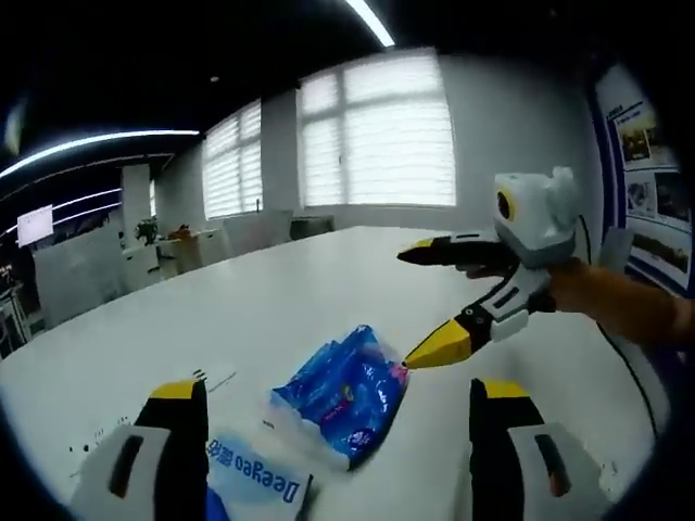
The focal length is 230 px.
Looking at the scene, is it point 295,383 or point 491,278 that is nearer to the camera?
point 295,383

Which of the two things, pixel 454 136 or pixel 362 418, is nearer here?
pixel 362 418

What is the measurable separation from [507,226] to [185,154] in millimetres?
5670

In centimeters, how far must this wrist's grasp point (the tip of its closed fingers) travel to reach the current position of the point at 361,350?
8.1

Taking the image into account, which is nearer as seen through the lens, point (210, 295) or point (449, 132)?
point (210, 295)

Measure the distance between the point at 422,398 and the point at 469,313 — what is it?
0.357 feet

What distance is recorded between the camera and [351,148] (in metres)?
2.091

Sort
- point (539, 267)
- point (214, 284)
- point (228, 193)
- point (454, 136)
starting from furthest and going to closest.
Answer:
point (228, 193) > point (454, 136) > point (214, 284) > point (539, 267)

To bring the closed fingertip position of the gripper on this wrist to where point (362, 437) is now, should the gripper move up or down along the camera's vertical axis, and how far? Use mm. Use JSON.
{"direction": "down", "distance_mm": 66}

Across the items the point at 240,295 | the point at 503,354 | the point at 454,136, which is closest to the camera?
the point at 503,354

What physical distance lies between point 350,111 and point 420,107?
746 mm

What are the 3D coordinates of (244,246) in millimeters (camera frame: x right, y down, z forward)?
(-600, -177, 1295)

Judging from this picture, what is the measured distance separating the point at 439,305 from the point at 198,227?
15.361 ft

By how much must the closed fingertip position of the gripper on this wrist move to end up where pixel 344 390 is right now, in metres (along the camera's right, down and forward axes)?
(0.003, 0.038, 0.038)

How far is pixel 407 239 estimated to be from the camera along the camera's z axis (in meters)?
1.097

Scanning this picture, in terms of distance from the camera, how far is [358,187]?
217.5 cm

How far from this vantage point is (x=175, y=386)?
0.073 m

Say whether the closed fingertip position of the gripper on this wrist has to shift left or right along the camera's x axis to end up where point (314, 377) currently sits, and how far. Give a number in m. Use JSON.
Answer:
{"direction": "left", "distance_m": 0.019}

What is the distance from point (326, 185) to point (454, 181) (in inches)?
52.15

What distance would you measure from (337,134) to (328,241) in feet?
5.535

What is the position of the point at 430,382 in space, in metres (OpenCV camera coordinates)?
(0.092, 0.113, 0.212)

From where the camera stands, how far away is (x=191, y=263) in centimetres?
252.8

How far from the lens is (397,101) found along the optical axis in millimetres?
1714

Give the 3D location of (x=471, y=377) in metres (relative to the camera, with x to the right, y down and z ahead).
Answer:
(0.142, 0.112, 0.208)

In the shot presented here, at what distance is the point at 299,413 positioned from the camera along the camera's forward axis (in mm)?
135

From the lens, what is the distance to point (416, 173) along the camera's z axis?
1.876 m

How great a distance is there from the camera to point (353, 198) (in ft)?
7.332
